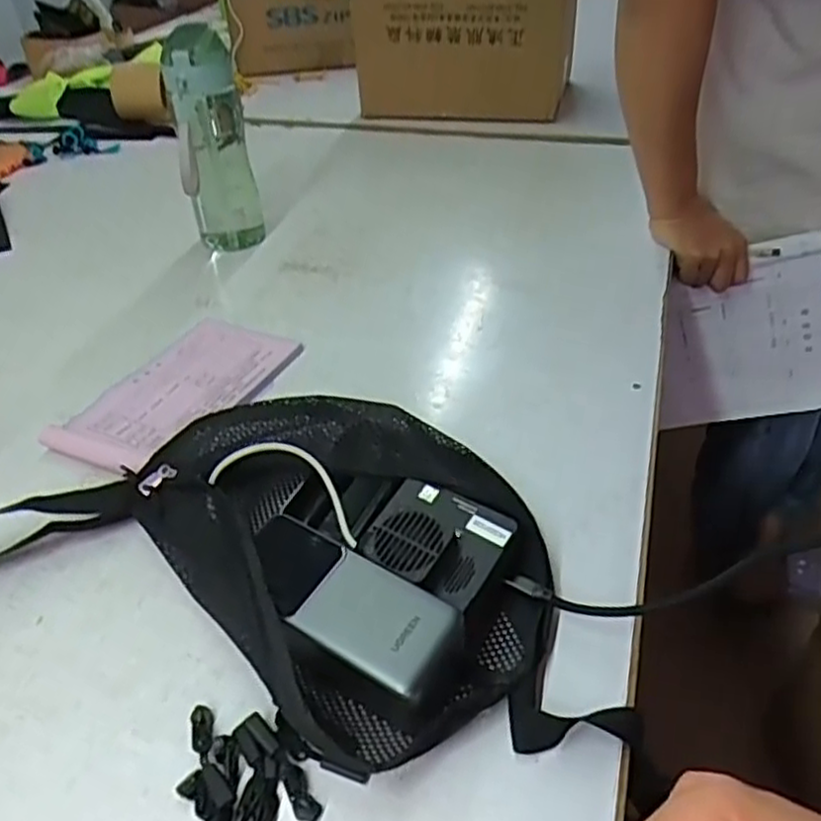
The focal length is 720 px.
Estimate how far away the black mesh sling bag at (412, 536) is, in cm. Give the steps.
Edges: (216, 411), (458, 730)
Physical size: about 24.7 cm
Size in the image = sqrt((458 - 216)^2 + (730 - 411)^2) = 400 px
Depth = focal length * physical size / size in the image = 720 * 24.7 / 400 = 44.5 cm
